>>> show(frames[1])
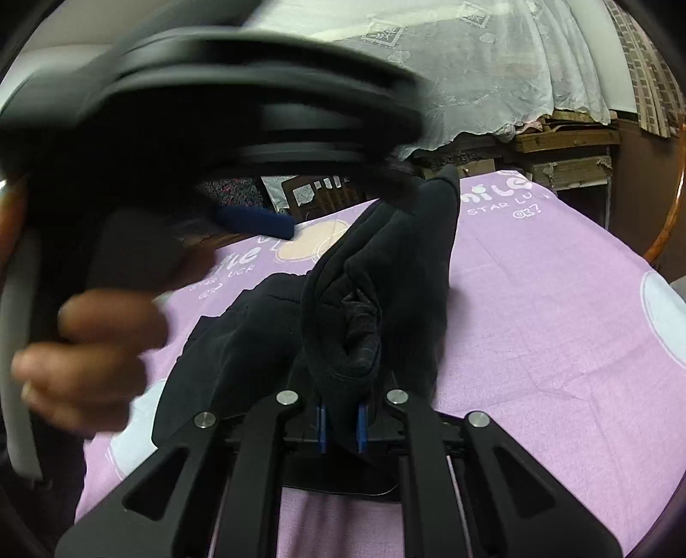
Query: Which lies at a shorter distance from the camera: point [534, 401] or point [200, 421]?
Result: Point [200, 421].
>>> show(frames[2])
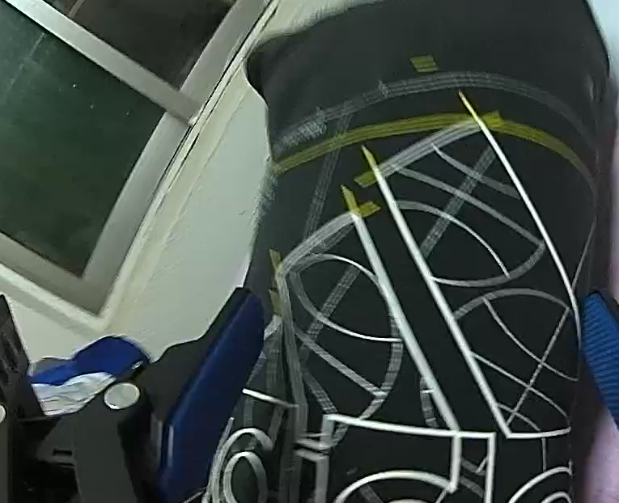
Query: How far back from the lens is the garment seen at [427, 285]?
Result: 0.126 m.
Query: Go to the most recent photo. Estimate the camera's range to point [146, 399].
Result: 0.084 m.
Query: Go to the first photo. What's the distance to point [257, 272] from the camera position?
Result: 0.471 m.
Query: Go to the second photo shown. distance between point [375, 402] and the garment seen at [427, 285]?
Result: 0.033 m.
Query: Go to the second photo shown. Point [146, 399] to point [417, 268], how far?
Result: 0.077 m.
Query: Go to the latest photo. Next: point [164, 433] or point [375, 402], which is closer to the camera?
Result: Point [164, 433].
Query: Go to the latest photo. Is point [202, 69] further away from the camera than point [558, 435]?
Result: Yes.
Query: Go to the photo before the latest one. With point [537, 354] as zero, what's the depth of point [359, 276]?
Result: -0.039 m.
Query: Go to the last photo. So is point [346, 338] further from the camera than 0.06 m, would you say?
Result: Yes.
